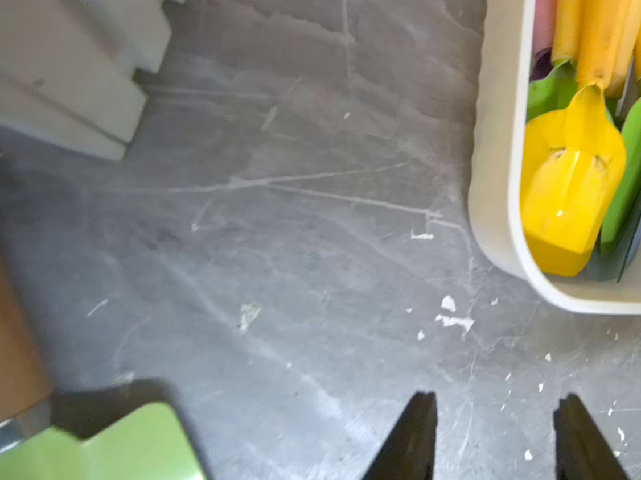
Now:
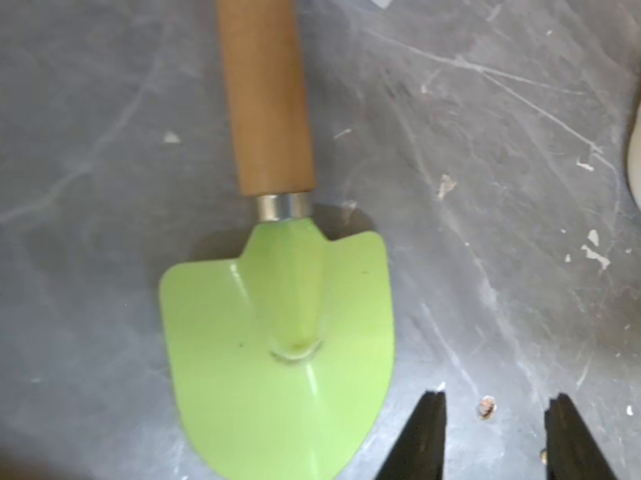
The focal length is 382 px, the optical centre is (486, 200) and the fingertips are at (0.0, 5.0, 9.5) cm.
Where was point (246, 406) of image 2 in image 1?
out of view
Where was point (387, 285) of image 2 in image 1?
[187, 447]
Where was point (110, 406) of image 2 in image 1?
out of view
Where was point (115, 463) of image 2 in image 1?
out of view
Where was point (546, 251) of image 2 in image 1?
[392, 337]
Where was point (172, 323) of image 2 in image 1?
out of view
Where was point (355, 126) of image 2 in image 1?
[112, 294]
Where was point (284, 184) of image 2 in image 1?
out of view
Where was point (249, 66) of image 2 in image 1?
out of view
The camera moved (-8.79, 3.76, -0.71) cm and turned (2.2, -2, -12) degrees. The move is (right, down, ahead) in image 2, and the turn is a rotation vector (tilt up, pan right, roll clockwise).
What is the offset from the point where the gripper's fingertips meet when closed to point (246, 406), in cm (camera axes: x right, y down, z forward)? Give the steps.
In image 1: out of view, so can't triangulate
Estimated depth ≈ 13.0 cm
Right of the camera ≈ -8.2 cm
Down from the camera ≈ 6.6 cm
From the fingertips = (right, down, depth) - fingertips = (-8.2, 6.6, 13.0) - (0.0, 5.0, 9.5) = (-8.2, 1.6, 3.5) cm
Between the fingers? no
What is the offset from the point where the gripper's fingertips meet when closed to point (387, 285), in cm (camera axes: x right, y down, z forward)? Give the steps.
In image 1: (187, 447)
Lens distortion: small
With the camera's turn undone = (187, 447) rotated by (-2.2, 2, 12) degrees = (156, 394)
Disparity in x = 156 - 387 = -231 px
Pixels from centre = 156 - 486 = -330 px
Depth = (focal length * move right - pixels from centre * move ahead) / disparity = (382 * (-8.79) - (-330) * (-0.71)) / (-231) = (-3357.78 - 234.3) / (-231) = -3592.08 / (-231) = 15.6 cm
Right of the camera ≈ -4.0 cm
Down from the camera ≈ 3.2 cm
From the fingertips = (right, down, depth) - fingertips = (-4.0, 3.2, 15.6) - (0.0, 5.0, 9.5) = (-4.0, -1.8, 6.1) cm
Between the fingers? no
